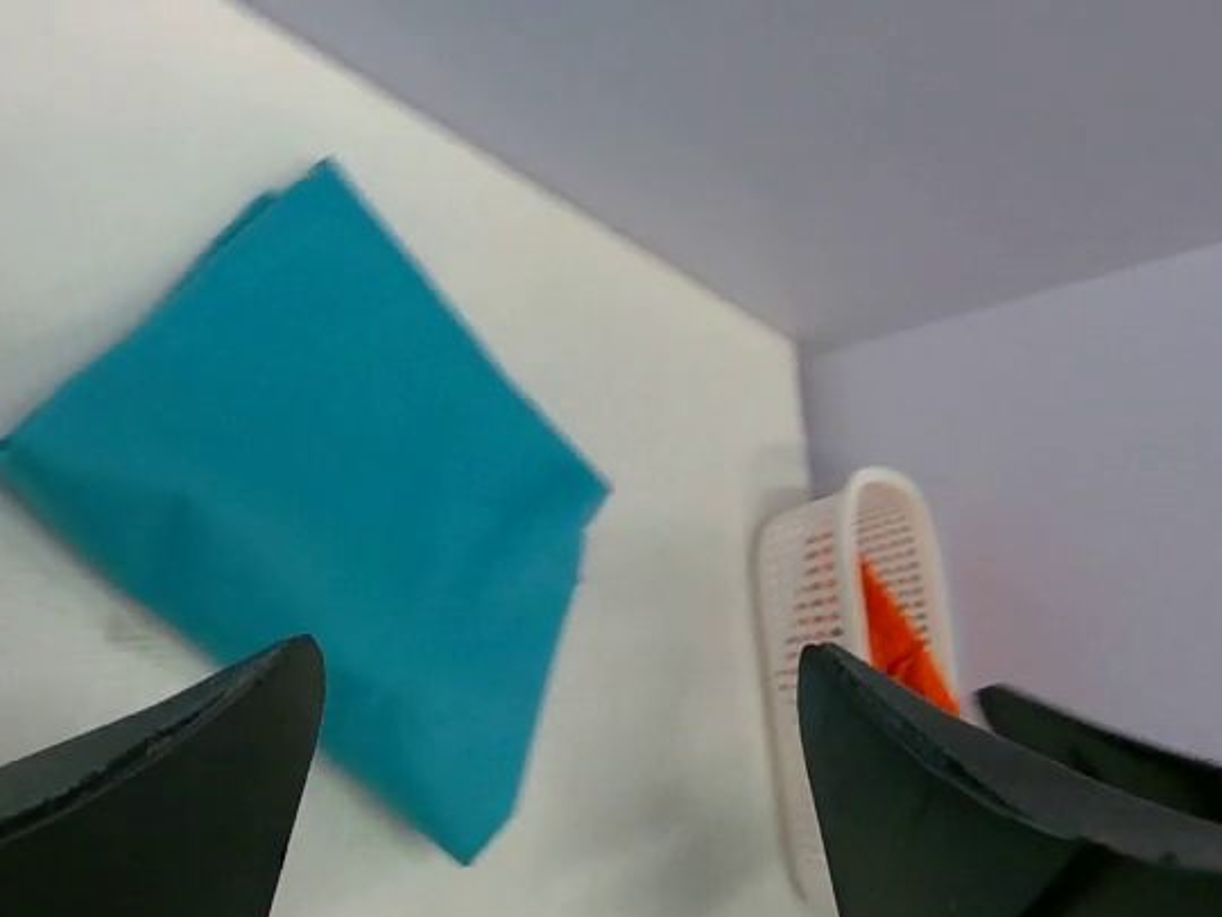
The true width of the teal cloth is 9.3 in.
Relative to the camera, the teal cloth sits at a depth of 13.5 in.
